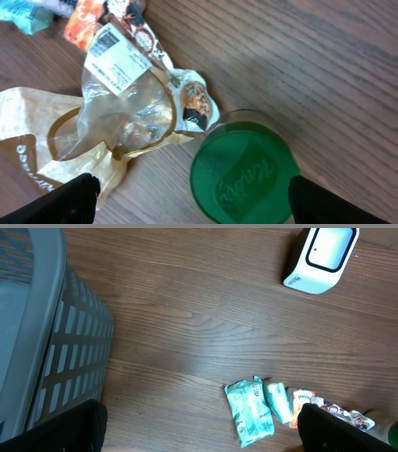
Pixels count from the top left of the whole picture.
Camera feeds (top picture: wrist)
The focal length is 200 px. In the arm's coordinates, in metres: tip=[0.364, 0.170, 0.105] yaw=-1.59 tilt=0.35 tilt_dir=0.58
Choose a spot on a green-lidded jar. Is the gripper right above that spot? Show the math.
Green-lidded jar: at (244, 171)
Where the gripper would land: (206, 162)
Gap right in the picture: about 0.022 m
Gap up in the picture: about -0.004 m
Picture right, in the arm's axes = (cos(yaw), sin(yaw)) = (cos(-1.59), sin(-1.59)) = (-0.019, -1.000)
Picture up, in the arm's axes = (-sin(yaw), cos(yaw)) = (1.000, -0.019)
Move = gap right * picture right + gap up * picture up = 0.022 * (-0.019, -1.000) + (-0.004) * (1.000, -0.019) = (-0.004, -0.022) m
New position = tip + move = (0.364, 0.170) + (-0.004, -0.022) = (0.360, 0.148) m
Distance to move = sqrt((-0.004)^2 + (-0.022)^2) = 0.022 m
Lined up (within 0.02 m)? 0.022 >= 0.02, so no
